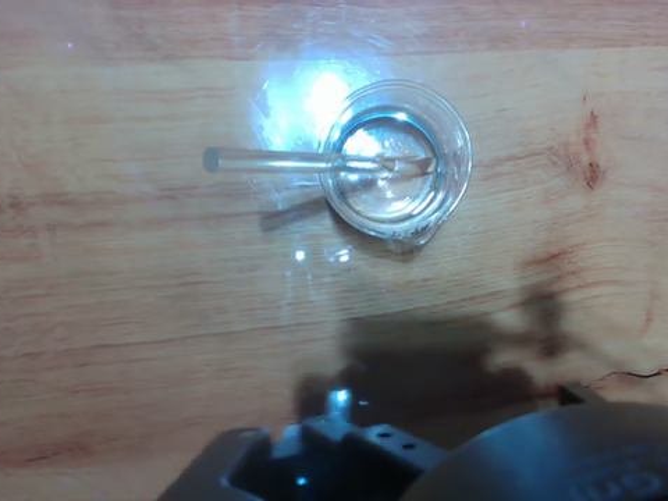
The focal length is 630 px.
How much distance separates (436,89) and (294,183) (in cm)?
11.3

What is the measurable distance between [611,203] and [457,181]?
10.8cm

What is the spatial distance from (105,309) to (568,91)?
0.34 m

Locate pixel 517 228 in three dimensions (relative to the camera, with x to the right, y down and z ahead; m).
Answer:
(0.124, -0.015, 0.423)

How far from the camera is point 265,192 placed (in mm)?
425

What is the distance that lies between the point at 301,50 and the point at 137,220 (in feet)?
0.52

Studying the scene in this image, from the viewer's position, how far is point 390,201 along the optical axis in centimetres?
41.1

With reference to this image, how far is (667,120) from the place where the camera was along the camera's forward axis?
1.365ft

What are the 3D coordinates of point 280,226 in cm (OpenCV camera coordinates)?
(-3.6, -1.7, 42.6)

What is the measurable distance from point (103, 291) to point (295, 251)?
0.438 ft

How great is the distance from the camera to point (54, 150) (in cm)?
42.6

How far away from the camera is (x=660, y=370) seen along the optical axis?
1.407 ft

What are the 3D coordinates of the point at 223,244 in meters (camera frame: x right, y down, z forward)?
(-0.075, -0.004, 0.428)

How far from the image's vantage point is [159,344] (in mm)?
434

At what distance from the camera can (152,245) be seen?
1.407ft

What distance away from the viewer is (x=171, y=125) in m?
0.42

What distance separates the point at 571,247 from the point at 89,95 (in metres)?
0.34

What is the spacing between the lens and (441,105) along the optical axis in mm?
416
